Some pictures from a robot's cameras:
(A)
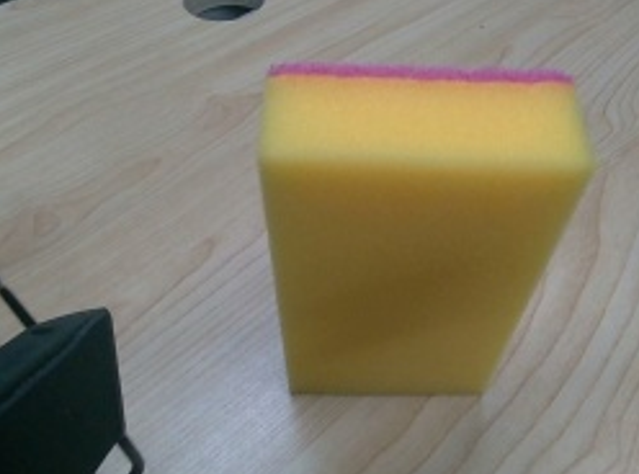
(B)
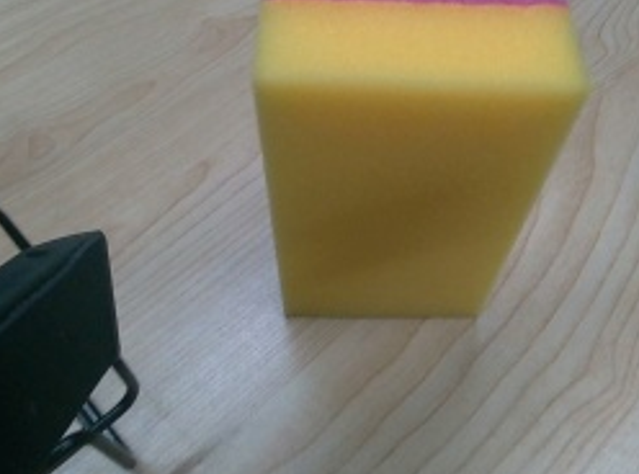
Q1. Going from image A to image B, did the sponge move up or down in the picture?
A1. up

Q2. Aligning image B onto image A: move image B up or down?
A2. down

